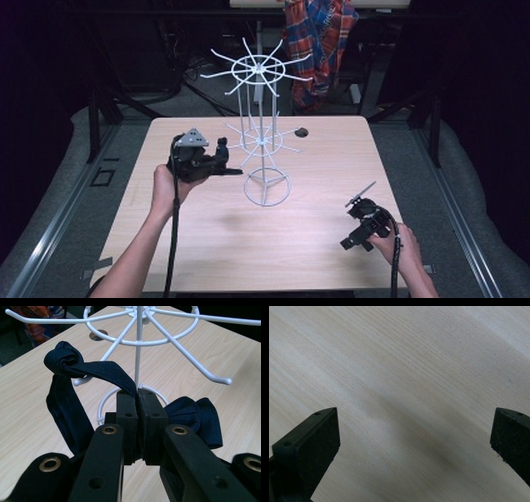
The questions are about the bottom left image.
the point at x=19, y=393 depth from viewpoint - 35.2 cm.
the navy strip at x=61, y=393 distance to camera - 10.9 cm.
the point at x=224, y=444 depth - 31.0 cm.
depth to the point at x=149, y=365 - 41.1 cm.
